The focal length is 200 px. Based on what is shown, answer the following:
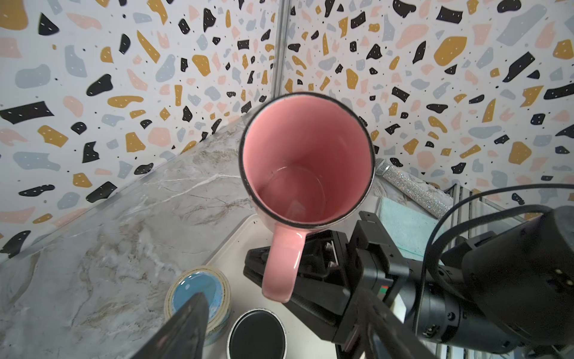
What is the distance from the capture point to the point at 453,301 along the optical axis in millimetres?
148

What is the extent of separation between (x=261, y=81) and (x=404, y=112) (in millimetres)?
512

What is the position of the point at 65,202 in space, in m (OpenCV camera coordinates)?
(-0.453, 0.026, 0.418)

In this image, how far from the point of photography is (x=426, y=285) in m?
0.15

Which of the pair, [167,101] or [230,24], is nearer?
[167,101]

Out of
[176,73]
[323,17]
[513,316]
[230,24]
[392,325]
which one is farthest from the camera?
[323,17]

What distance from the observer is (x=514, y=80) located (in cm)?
49.3

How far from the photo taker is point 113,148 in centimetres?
44.5

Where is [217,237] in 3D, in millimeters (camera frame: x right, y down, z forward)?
(-145, 102, 447)

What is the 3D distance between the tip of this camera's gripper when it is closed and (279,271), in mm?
28

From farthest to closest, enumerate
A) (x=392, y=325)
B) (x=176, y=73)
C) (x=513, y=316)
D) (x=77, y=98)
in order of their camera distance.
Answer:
(x=176, y=73)
(x=77, y=98)
(x=513, y=316)
(x=392, y=325)

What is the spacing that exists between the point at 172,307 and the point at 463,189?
86.1cm

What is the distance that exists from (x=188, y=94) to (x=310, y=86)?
1.471 ft

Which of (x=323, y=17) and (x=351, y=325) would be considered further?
(x=323, y=17)

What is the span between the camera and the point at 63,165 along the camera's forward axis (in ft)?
1.27

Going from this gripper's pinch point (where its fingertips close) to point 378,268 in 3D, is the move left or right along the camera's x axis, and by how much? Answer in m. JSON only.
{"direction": "right", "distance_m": 0.060}

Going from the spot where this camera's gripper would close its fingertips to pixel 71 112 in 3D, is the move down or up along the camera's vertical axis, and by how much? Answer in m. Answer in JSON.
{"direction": "up", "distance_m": 0.179}

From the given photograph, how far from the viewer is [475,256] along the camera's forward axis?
0.14m

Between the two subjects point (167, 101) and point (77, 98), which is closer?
point (77, 98)

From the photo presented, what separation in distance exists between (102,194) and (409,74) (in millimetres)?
871

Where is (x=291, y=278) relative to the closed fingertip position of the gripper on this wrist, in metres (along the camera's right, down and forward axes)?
(0.005, 0.000, 0.028)

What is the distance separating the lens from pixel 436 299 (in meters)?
0.15

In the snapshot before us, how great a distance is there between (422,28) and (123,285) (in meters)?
0.88

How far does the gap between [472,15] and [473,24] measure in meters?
0.02

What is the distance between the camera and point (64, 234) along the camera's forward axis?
406 mm

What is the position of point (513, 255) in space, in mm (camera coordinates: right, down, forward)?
(133, 36, 117)

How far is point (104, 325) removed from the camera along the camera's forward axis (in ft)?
1.08
